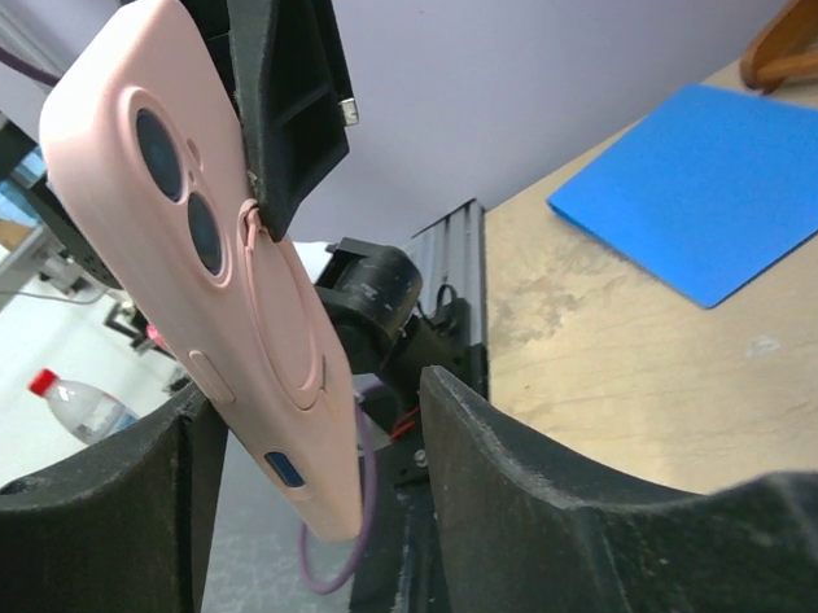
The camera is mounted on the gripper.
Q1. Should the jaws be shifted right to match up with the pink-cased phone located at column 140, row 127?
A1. No

